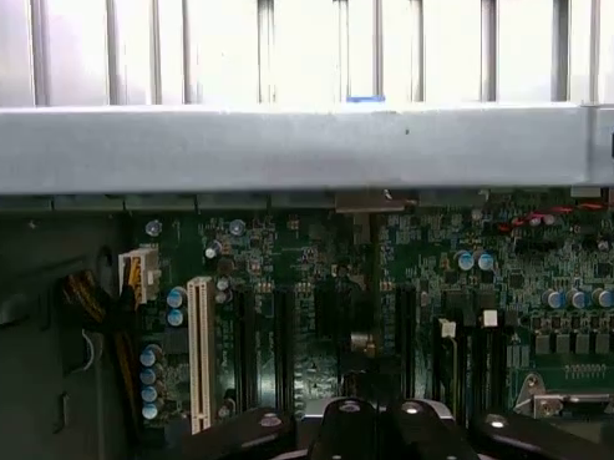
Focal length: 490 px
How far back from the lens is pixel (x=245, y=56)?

Depth: 261 mm.

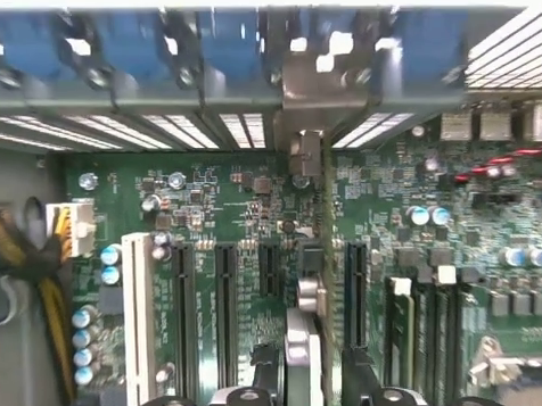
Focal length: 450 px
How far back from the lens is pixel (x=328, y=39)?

Depth: 101 mm.

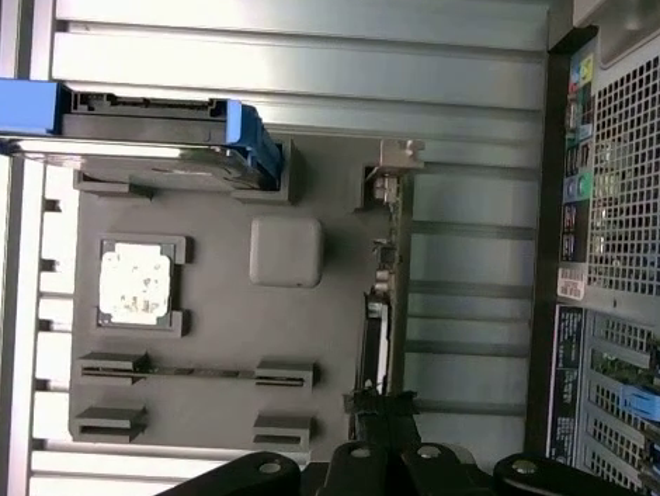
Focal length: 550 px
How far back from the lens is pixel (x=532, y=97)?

Depth: 364 mm.

